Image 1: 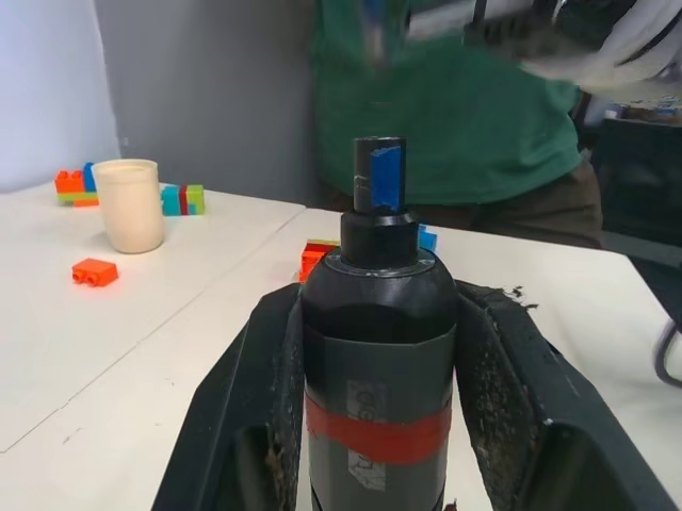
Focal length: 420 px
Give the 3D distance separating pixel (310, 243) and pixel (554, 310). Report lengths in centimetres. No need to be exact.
23 centimeters

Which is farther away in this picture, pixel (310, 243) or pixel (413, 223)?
pixel (310, 243)

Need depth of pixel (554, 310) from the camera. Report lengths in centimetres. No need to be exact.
38 centimeters

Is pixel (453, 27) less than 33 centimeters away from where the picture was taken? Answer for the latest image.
yes

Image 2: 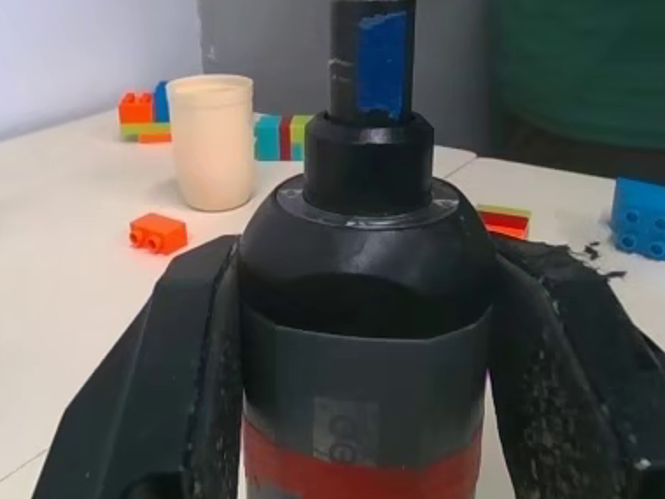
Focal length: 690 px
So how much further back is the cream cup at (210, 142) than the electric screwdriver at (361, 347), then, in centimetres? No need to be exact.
40 centimeters

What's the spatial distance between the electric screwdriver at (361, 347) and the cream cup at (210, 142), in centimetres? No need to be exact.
42 centimeters

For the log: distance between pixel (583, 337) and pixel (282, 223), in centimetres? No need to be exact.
4 centimeters

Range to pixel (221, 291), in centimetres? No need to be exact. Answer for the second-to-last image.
39 centimeters

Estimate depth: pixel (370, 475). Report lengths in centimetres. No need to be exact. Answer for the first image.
9 centimeters

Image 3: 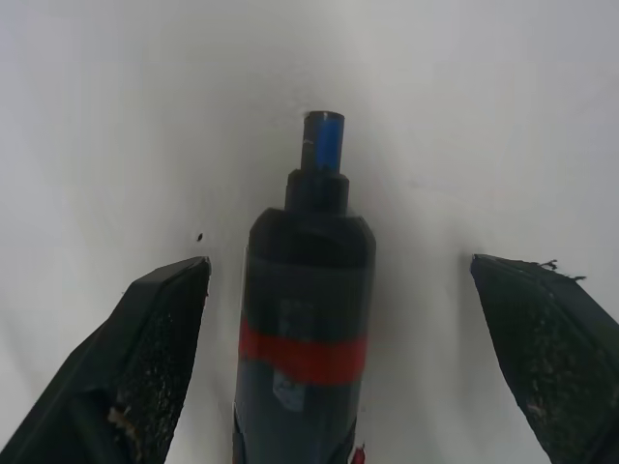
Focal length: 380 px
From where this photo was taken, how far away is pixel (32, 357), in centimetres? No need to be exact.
14 centimeters

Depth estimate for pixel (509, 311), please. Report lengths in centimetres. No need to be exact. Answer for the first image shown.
8 centimeters

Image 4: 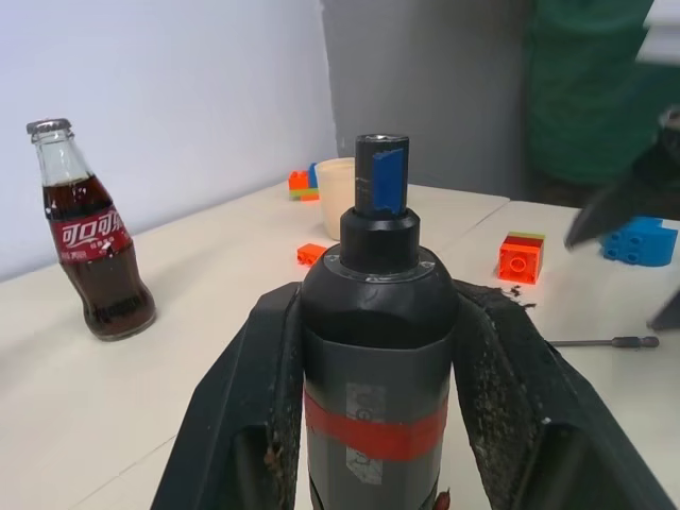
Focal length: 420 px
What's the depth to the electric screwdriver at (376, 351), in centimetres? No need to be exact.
8 centimeters

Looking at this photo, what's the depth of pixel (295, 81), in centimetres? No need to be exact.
83 centimeters

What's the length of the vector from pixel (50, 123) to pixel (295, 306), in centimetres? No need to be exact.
33 centimeters

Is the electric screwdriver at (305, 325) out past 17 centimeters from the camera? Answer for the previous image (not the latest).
no

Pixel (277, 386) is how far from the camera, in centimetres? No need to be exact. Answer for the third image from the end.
9 centimeters

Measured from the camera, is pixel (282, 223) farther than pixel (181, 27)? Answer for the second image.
no

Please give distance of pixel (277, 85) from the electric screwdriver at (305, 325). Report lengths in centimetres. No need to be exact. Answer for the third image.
7 centimeters

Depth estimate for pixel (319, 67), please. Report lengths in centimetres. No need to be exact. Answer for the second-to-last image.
11 centimeters

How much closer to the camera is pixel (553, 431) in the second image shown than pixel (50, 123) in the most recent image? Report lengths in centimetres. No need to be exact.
24 centimeters

